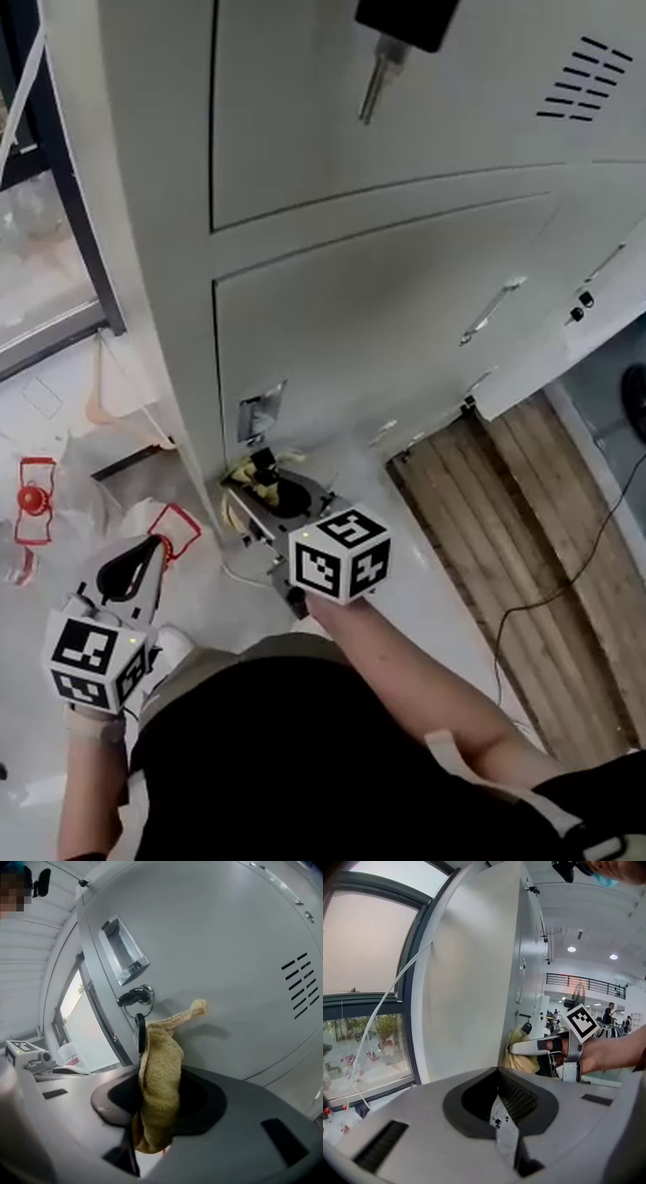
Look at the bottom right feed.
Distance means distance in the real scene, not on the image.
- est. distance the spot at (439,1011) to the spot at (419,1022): 24.9 centimeters
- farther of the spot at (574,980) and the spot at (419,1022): the spot at (574,980)
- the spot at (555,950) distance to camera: 352.0 centimeters
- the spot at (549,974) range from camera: 447.5 centimeters
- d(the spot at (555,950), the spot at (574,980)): 196.6 centimeters
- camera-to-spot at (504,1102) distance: 8.8 centimeters
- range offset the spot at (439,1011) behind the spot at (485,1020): 11.2 centimeters
